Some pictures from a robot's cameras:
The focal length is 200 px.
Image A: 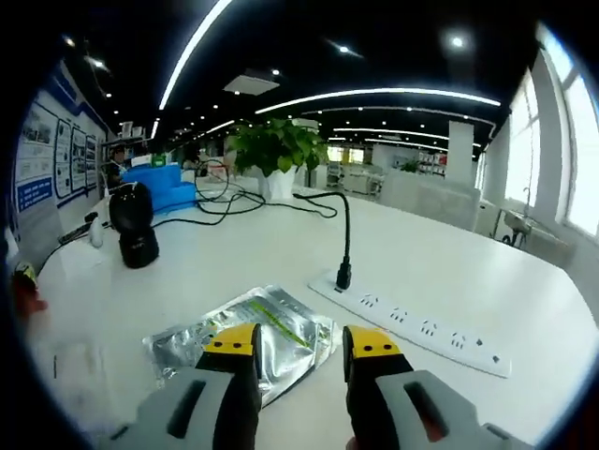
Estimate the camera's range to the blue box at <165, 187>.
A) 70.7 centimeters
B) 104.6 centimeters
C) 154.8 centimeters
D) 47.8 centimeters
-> D
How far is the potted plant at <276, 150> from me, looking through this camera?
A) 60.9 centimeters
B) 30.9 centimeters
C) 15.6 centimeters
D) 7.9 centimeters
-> A
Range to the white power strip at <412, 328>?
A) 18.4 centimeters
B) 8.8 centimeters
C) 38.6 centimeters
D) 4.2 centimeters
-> A
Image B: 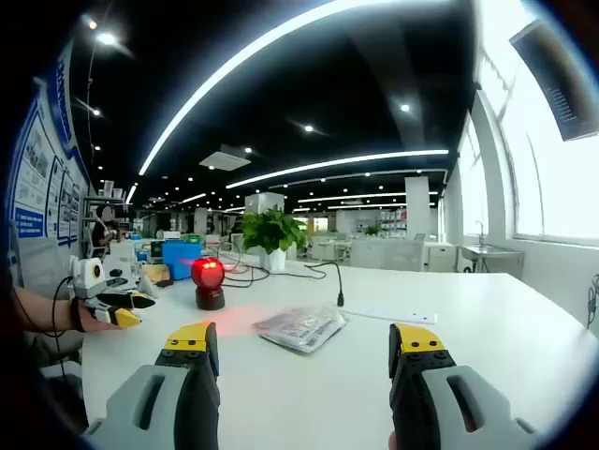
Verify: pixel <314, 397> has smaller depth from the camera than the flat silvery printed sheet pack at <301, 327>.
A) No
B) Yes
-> B
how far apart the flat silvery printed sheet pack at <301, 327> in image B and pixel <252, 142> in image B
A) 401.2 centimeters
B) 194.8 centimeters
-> A
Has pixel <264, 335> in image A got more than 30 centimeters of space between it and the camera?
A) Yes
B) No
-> B
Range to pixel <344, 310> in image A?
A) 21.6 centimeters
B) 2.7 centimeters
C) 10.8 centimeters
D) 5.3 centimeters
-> A
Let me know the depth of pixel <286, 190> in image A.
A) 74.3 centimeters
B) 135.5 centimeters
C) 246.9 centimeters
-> A
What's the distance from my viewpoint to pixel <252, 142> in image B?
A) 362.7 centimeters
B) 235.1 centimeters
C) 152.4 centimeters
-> A
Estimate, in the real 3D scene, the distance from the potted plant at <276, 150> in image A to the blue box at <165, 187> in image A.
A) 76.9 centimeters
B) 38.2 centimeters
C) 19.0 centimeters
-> B
